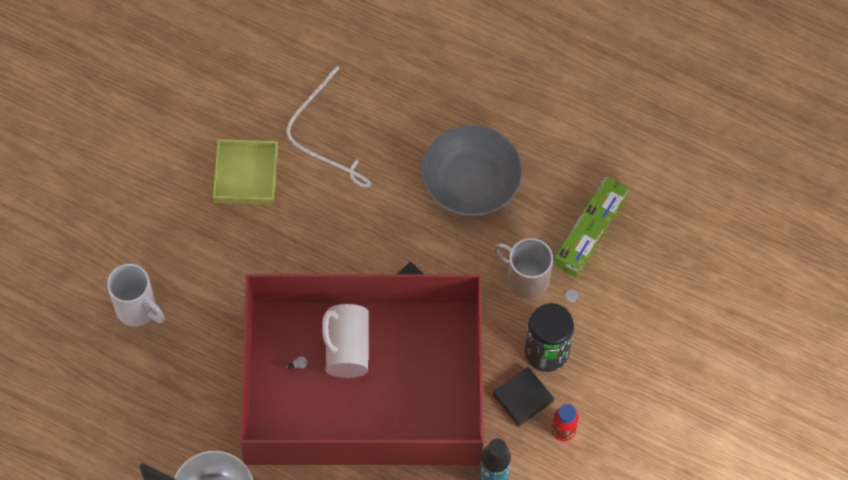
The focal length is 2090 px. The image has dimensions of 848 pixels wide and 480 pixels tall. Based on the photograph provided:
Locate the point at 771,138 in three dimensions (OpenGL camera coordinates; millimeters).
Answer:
(631, 184, -3800)

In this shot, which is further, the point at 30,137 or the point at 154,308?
the point at 30,137

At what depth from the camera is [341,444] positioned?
11.293 feet

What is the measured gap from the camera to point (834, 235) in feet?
12.21

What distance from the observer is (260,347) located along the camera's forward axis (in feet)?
11.89

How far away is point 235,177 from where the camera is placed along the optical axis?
3756mm

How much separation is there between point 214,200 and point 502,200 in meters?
0.51

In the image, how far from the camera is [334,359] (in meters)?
3.55

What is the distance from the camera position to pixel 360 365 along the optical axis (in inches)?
139.69

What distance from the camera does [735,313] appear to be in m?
3.66

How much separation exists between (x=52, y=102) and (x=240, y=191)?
39.3 cm

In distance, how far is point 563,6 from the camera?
12.821 feet

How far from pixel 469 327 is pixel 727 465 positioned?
0.50 metres

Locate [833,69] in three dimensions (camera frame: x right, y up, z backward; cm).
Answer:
(75.5, 31.4, -385.8)

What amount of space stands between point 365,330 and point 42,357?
56.2 cm
